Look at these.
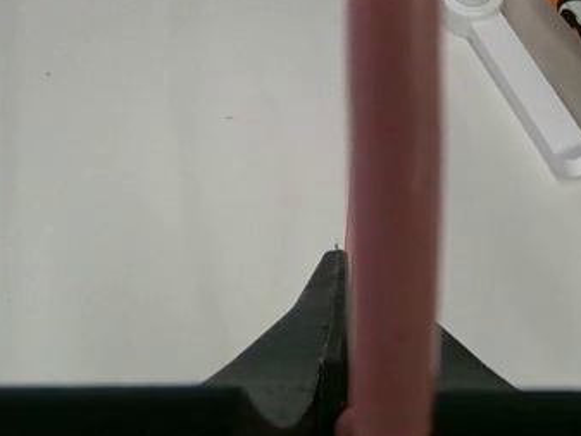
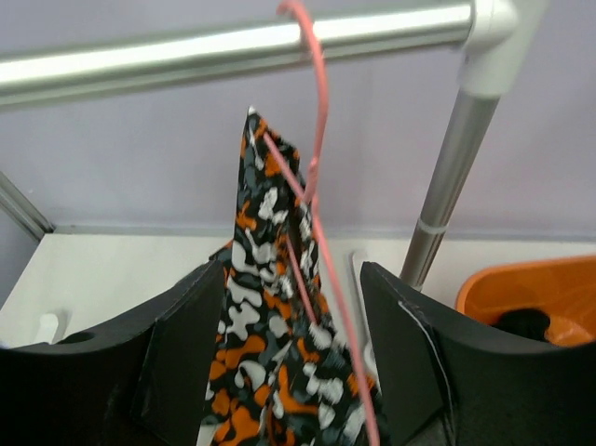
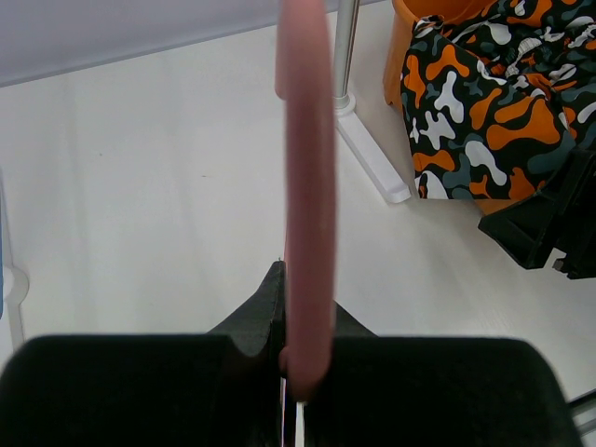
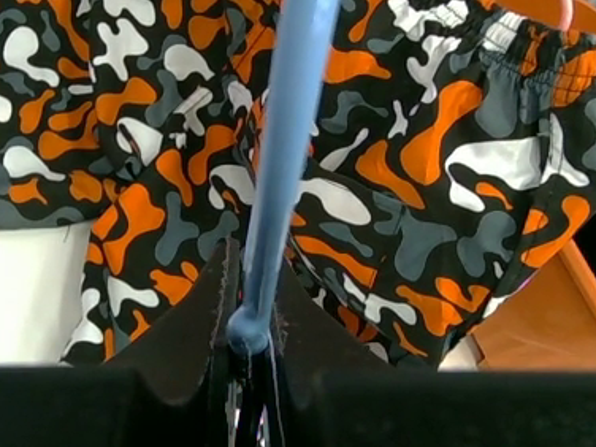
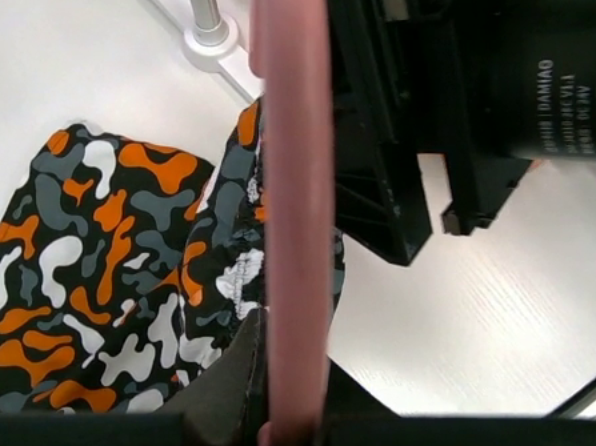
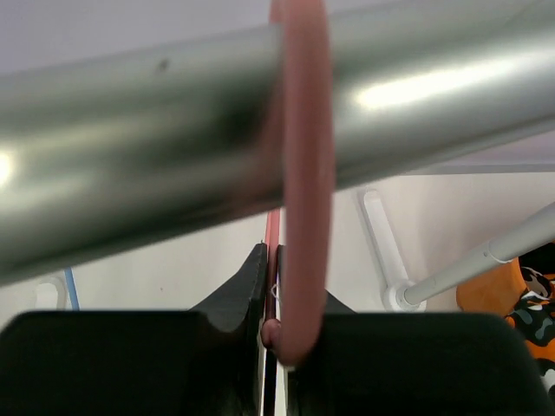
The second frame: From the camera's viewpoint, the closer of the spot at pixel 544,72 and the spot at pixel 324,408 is the spot at pixel 324,408.
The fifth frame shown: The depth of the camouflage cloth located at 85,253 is 0.461 metres.
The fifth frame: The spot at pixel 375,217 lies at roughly 0.203 metres from the camera.
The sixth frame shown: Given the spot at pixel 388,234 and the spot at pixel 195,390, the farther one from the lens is the spot at pixel 388,234.
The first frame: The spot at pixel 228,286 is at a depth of 0.489 metres.
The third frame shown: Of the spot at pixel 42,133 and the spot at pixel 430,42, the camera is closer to the spot at pixel 430,42.
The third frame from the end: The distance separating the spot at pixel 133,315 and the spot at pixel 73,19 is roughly 0.268 metres.
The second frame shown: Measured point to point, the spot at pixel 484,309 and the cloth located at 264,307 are 0.316 metres apart.
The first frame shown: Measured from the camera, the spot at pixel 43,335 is 0.488 metres away.
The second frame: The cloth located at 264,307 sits 0.501 metres from the camera.
